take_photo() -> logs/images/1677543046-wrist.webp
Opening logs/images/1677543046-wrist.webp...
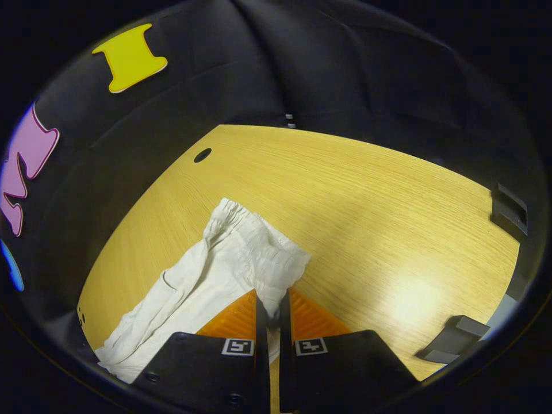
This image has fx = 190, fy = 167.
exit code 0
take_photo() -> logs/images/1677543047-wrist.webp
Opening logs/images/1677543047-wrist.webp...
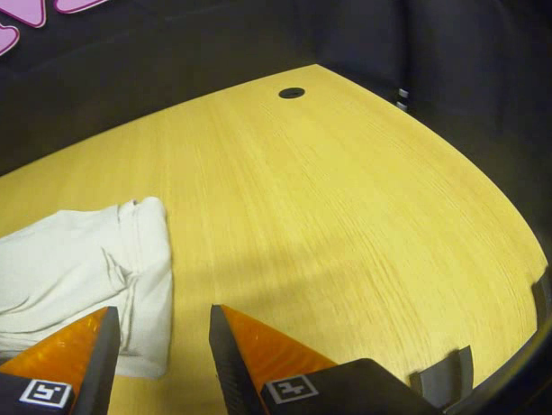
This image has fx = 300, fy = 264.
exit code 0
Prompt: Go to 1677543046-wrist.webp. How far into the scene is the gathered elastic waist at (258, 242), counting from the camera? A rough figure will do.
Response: About 18 centimeters

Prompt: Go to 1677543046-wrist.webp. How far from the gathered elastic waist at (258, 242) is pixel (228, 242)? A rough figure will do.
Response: About 4 centimeters

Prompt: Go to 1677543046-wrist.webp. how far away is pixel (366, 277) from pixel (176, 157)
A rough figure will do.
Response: About 59 centimeters

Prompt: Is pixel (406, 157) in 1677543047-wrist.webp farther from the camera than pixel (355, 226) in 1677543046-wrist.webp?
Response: Yes

